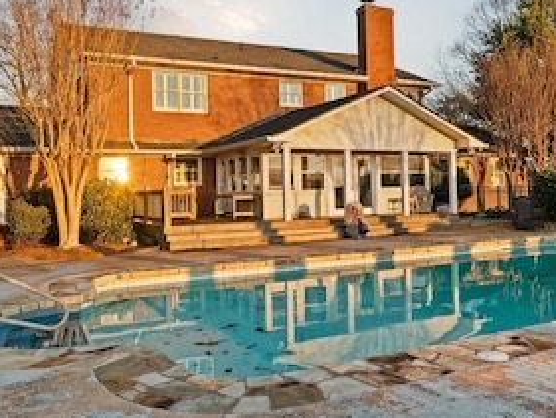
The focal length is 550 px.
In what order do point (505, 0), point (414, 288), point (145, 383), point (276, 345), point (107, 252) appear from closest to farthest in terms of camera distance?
point (145, 383) → point (276, 345) → point (414, 288) → point (107, 252) → point (505, 0)

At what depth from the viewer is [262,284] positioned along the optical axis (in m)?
11.2

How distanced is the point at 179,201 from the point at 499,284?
11417 millimetres

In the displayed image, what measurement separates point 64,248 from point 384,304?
28.7ft

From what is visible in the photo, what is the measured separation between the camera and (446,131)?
769 inches

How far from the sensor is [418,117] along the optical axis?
1917cm

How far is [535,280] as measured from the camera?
11.2 m

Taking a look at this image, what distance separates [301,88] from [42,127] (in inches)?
410

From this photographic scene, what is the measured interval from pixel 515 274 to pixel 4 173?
15384 mm

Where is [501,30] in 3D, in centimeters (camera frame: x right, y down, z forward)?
(1147, -911, 2706)

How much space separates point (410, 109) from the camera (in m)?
18.8

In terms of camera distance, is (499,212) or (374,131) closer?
(374,131)

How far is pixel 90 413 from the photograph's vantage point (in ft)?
13.7

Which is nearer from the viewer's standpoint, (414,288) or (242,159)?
(414,288)

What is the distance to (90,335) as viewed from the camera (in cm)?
763

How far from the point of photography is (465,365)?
493 cm

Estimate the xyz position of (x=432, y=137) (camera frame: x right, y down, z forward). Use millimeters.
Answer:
(5610, -2590, 19417)

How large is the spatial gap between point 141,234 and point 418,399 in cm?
1316

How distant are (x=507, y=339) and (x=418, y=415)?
91.4 inches

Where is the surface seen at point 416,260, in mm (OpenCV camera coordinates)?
(3468, 1247, 13502)

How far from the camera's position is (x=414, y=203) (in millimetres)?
20382

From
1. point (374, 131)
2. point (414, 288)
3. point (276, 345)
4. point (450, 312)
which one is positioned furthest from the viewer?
point (374, 131)

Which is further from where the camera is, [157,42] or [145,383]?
[157,42]
